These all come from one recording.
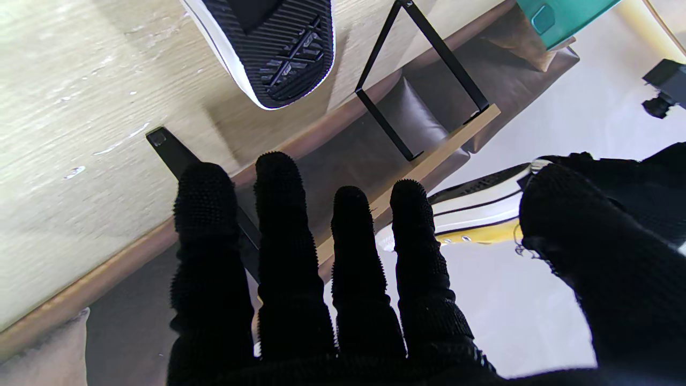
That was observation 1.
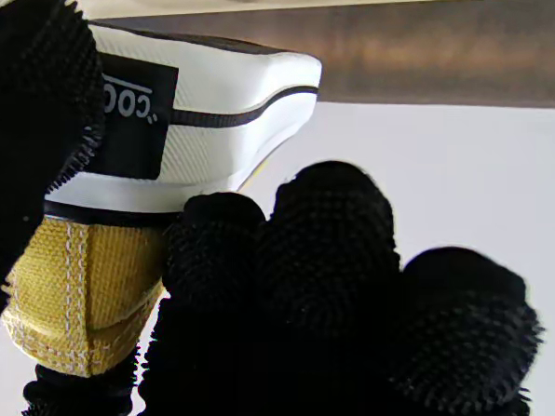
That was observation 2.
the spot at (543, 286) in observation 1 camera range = 21.1 inches
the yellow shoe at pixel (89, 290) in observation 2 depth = 4.5 inches
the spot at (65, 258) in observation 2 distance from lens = 4.4 inches
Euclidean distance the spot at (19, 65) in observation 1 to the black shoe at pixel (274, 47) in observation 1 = 4.4 inches
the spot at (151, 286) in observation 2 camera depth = 4.9 inches
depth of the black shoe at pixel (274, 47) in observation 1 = 5.5 inches
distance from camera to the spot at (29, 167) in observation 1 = 7.0 inches
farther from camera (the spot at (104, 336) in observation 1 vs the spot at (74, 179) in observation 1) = the spot at (104, 336) in observation 1
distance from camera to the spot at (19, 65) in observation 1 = 5.0 inches
